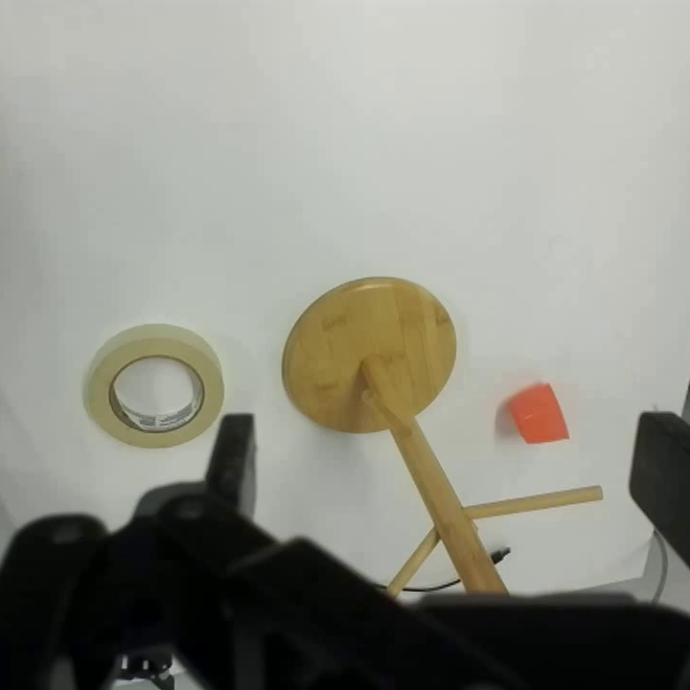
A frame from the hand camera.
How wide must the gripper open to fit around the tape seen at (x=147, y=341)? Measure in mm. I'd estimate 119 millimeters.
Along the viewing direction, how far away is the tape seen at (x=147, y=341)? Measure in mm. 595 millimeters from the camera.
